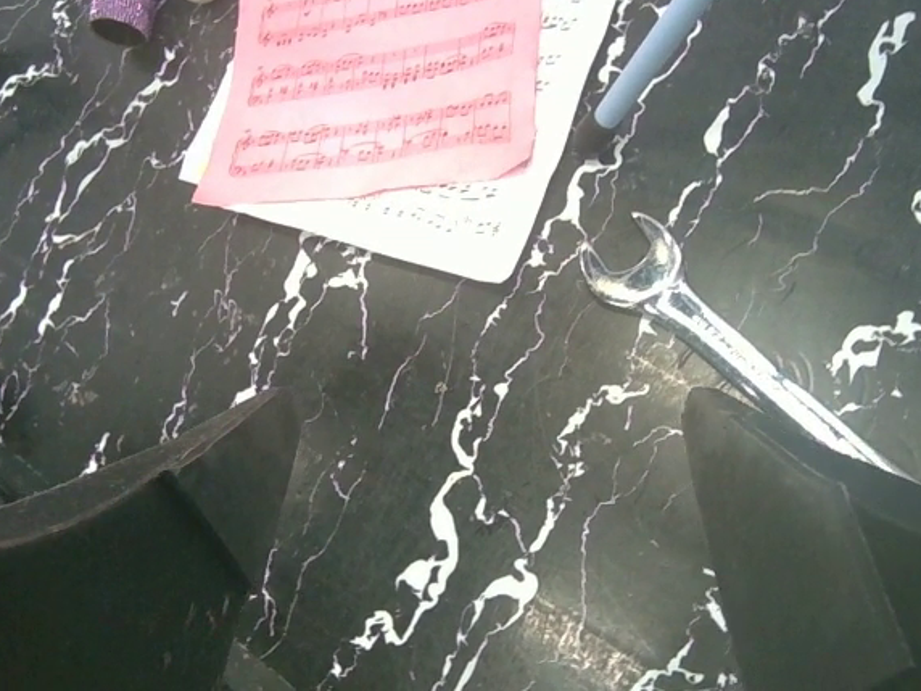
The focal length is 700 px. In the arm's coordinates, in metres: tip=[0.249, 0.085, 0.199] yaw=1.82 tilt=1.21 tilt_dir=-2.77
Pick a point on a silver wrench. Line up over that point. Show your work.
Silver wrench: at (646, 289)
Spot straight below the gripper: (611, 475)
Gap right in the image ~ 0.022 m
Gap up in the image ~ 0.084 m
Image right, in the arm's axes = (cos(yaw), sin(yaw)) = (cos(1.82), sin(1.82)) = (-0.247, 0.969)
Image up, in the arm's axes = (-sin(yaw), cos(yaw)) = (-0.969, -0.247)
Move = gap right * image right + gap up * image up = 0.022 * (-0.247, 0.969) + 0.084 * (-0.969, -0.247) = (-0.087, 0.001) m
New position = tip + move = (0.249, 0.085) + (-0.087, 0.001) = (0.162, 0.086) m
Length of the move = sqrt((-0.087)**2 + 0.001**2) = 0.087 m
Already lined up (within 0.02 m)? 0.087 >= 0.02, so no
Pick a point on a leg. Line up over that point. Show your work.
Leg: at (689, 7)
Spot straight below the gripper: (611, 475)
Gap right in the image ~ 0.053 m
Gap up in the image ~ 0.168 m
Image right, in the arm's axes = (cos(yaw), sin(yaw)) = (cos(1.82), sin(1.82)) = (-0.247, 0.969)
Image up, in the arm's axes = (-sin(yaw), cos(yaw)) = (-0.969, -0.247)
Move = gap right * image right + gap up * image up = 0.053 * (-0.247, 0.969) + 0.168 * (-0.969, -0.247) = (-0.176, 0.010) m
New position = tip + move = (0.249, 0.085) + (-0.176, 0.010) = (0.073, 0.095) m
Length of the move = sqrt((-0.176)**2 + 0.010**2) = 0.176 m
Already lined up (within 0.02 m)? 0.176 >= 0.02, so no
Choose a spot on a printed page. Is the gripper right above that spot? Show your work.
Printed page: at (453, 227)
Spot straight below the gripper: (611, 475)
Gap right in the image ~ -0.075 m
Gap up in the image ~ 0.130 m
Image right, in the arm's axes = (cos(yaw), sin(yaw)) = (cos(1.82), sin(1.82)) = (-0.247, 0.969)
Image up, in the arm's axes = (-sin(yaw), cos(yaw)) = (-0.969, -0.247)
Move = gap right * image right + gap up * image up = -0.075 * (-0.247, 0.969) + 0.130 * (-0.969, -0.247) = (-0.107, -0.105) m
New position = tip + move = (0.249, 0.085) + (-0.107, -0.105) = (0.142, -0.020) m
Length of the move = sqrt((-0.107)**2 + (-0.105)**2) = 0.150 m
Lined up (within 0.02 m)? 0.150 >= 0.02, so no
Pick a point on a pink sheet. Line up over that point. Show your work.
Pink sheet: at (380, 102)
Spot straight below the gripper: (611, 475)
Gap right in the image ~ -0.123 m
Gap up in the image ~ 0.219 m
Image right, in the arm's axes = (cos(yaw), sin(yaw)) = (cos(1.82), sin(1.82)) = (-0.247, 0.969)
Image up, in the arm's axes = (-sin(yaw), cos(yaw)) = (-0.969, -0.247)
Move = gap right * image right + gap up * image up = -0.123 * (-0.247, 0.969) + 0.219 * (-0.969, -0.247) = (-0.182, -0.173) m
New position = tip + move = (0.249, 0.085) + (-0.182, -0.173) = (0.067, -0.088) m
Length of the move = sqrt((-0.182)**2 + (-0.173)**2) = 0.251 m
Already lined up (within 0.02 m)? 0.251 >= 0.02, so no
